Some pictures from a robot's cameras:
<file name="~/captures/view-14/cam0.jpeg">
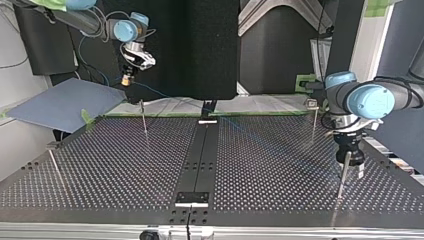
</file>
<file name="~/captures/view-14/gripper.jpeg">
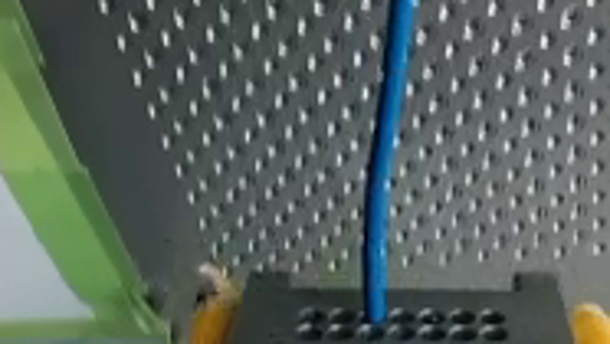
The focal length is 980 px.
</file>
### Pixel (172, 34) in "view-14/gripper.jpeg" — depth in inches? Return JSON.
{"answer_in": 17.1}

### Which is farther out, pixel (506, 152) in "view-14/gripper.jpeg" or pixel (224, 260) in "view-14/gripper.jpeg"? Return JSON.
{"answer": "pixel (224, 260) in \"view-14/gripper.jpeg\""}

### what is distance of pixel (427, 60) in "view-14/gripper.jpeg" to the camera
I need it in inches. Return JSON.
{"answer_in": 16.7}

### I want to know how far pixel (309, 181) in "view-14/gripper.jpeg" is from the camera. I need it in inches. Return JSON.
{"answer_in": 19.1}

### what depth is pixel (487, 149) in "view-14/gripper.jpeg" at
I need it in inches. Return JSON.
{"answer_in": 18.0}

